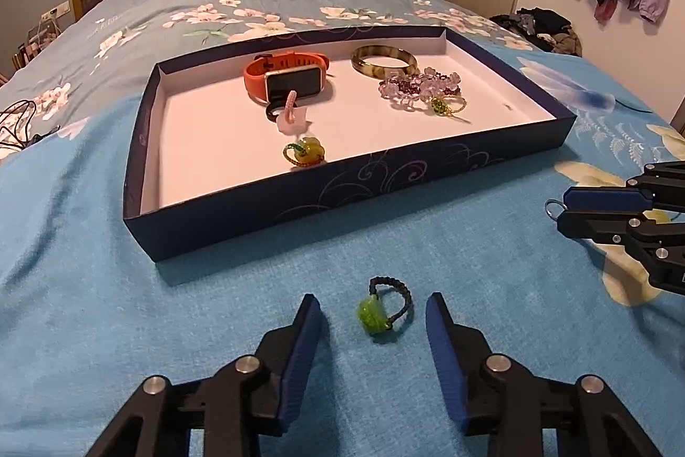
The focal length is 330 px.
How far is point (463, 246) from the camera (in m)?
0.159
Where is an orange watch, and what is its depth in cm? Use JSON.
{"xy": [271, 77], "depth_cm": 20.4}
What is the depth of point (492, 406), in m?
0.064
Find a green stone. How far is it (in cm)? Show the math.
Location: (370, 312)
Edges: (364, 299), (379, 333)
Size in pixels = √((379 - 364)² + (333 - 299)²) = 37 px
Actual size ≈ 1.4 cm
Depth = focal length × actual size / size in pixels = 330 × 1.4 / 37 = 12.5 cm
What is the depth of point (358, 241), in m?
0.155
